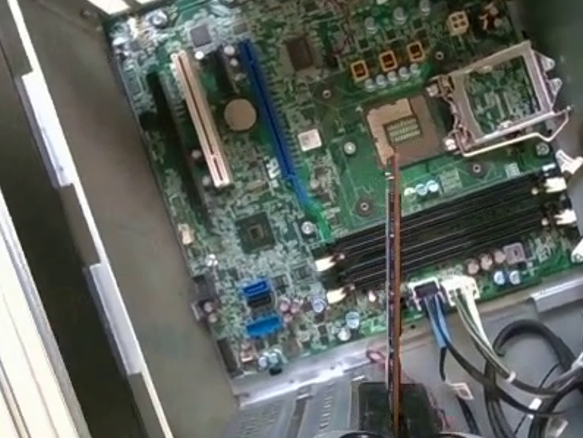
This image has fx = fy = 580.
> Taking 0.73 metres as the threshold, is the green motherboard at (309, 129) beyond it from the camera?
No.
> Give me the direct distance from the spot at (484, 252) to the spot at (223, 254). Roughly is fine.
0.17 metres.
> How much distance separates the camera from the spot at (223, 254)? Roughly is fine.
0.38 metres.
